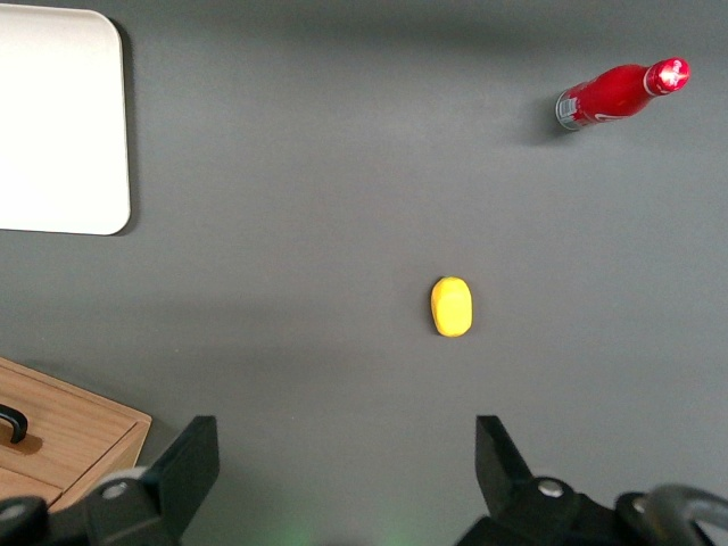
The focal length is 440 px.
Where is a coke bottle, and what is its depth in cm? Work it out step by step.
Position in the image: (620, 93)
Endpoints: (612, 69), (633, 115)
Apparent size = √((633 − 612)² + (115 − 69)²) = 51 px
Real size ≈ 5.2 cm
Depth = focal length × real size ÷ apparent size = 440 × 5.2 ÷ 51 = 44.9 cm
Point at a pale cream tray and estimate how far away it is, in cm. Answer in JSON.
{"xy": [58, 118], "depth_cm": 53.8}
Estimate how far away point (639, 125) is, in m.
0.550
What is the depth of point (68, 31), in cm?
51.8
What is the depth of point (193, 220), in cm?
56.8
